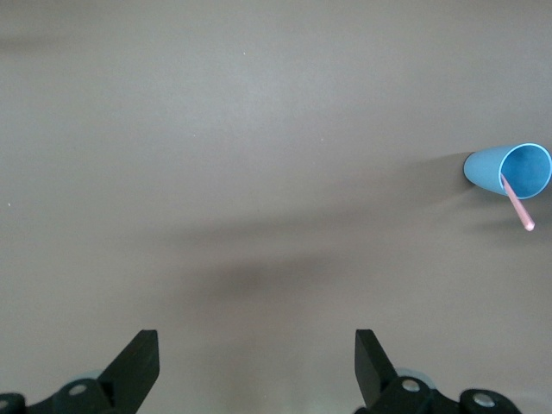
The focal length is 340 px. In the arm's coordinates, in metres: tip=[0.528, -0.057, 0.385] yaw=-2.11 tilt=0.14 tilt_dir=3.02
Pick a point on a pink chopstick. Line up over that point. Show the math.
Pink chopstick: pixel (523, 216)
Spot straight below the gripper: (258, 199)
Gap right in the picture ≈ 0.309 m
Gap up in the picture ≈ 0.002 m
Picture right, in the arm's axes = (cos(yaw), sin(yaw)) = (cos(-2.11), sin(-2.11)) = (-0.513, -0.858)
Picture up, in the arm's axes = (-sin(yaw), cos(yaw)) = (0.858, -0.513)
Move = gap right · picture right + gap up · picture up = 0.309 · (-0.513, -0.858) + 0.002 · (0.858, -0.513) = (-0.157, -0.266) m
New position = tip + move = (0.528, -0.057) + (-0.157, -0.266) = (0.371, -0.323) m
Distance to move = √((-0.157)² + (-0.266)²) = 0.309 m
Lined up before moving (within 0.02 m)? 0.309 ≥ 0.02, so no
